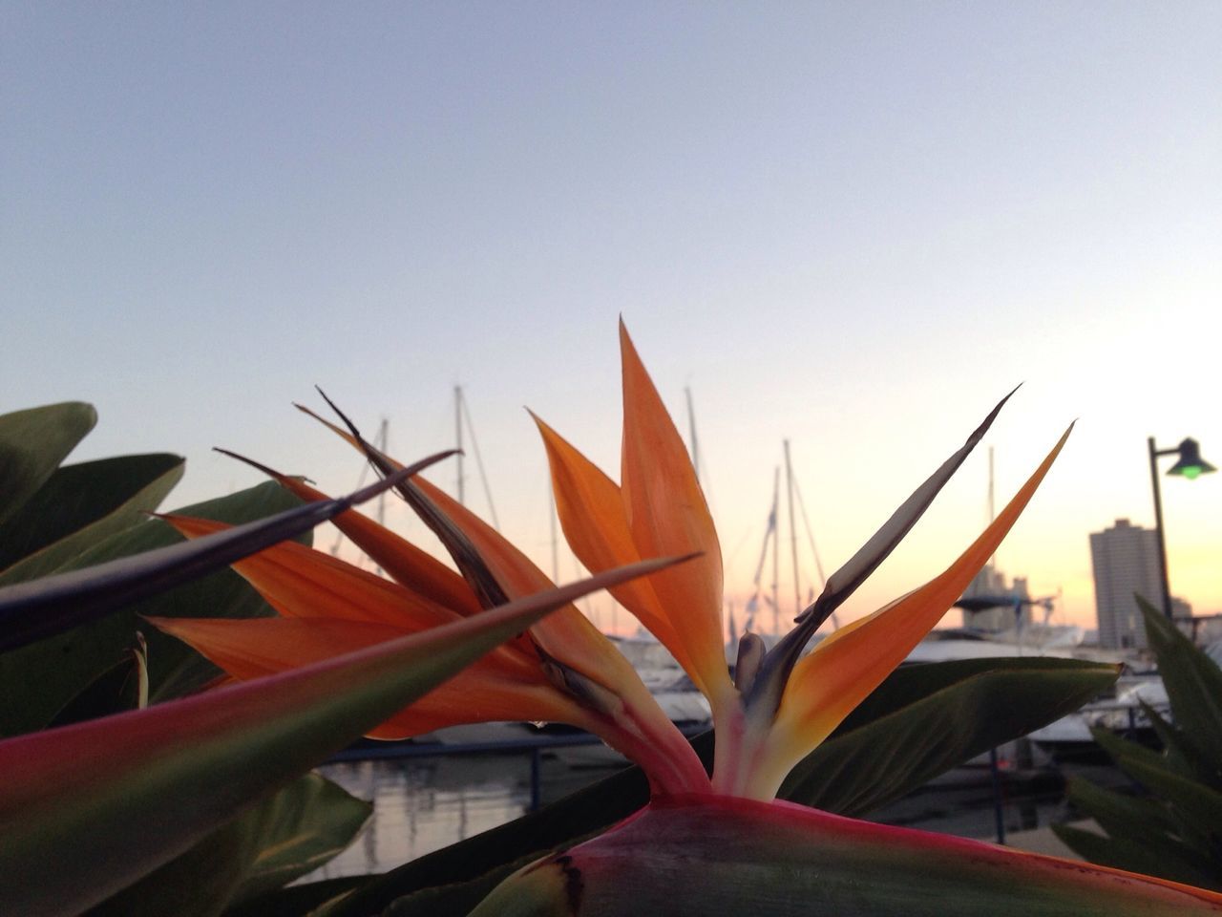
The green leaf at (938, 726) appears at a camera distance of 605 mm.
